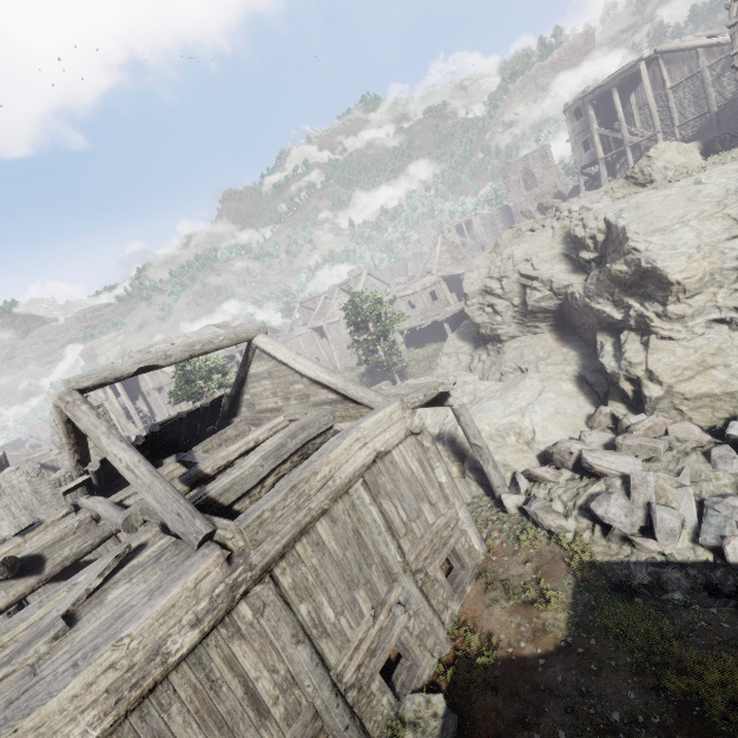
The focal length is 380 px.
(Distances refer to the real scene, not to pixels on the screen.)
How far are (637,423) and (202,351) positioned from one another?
11.7 meters

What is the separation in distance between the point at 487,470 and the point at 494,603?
132 inches

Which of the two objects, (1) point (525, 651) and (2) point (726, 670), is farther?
(1) point (525, 651)

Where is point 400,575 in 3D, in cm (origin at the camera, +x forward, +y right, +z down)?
(757, 63, 414)

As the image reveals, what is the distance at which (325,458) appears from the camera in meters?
6.92

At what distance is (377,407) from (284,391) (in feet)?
12.5

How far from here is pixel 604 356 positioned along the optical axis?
1172 centimetres

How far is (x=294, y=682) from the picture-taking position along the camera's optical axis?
5722 mm

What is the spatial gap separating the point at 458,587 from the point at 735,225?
37.3 ft

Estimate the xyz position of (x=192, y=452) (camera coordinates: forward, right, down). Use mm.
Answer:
(11338, -5298, 2490)

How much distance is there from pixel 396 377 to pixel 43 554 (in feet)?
67.4

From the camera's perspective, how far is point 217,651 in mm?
5130

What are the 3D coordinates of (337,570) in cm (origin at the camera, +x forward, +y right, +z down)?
(665, -55, 353)

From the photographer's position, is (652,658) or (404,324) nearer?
(652,658)

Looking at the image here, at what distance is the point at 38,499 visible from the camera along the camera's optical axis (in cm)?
1676

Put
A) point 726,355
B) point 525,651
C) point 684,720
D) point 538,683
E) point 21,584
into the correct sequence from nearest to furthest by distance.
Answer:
point 684,720 → point 538,683 → point 525,651 → point 21,584 → point 726,355

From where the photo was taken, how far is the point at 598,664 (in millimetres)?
6693

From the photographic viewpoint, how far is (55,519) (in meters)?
10.9

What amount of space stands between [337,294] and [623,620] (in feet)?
131

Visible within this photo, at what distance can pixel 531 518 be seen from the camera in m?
9.97

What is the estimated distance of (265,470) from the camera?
8.45 m

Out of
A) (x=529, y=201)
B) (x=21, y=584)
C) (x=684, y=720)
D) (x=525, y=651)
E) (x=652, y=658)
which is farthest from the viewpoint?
(x=529, y=201)

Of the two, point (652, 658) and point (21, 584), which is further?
point (21, 584)
